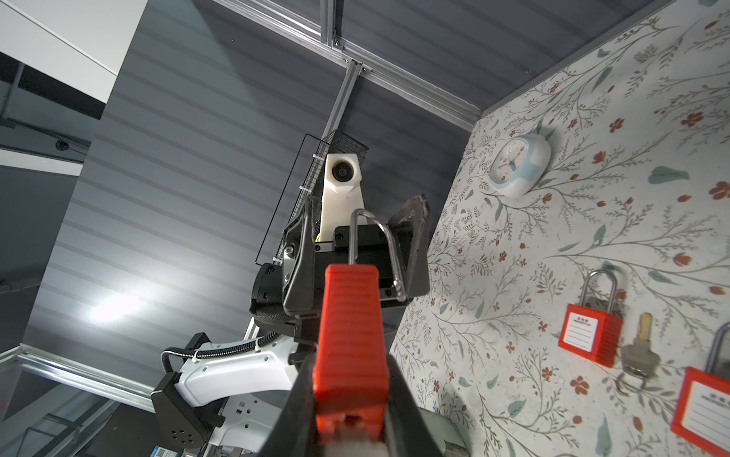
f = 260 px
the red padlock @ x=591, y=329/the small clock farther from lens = The small clock
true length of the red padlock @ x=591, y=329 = 92 mm
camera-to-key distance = 221 mm
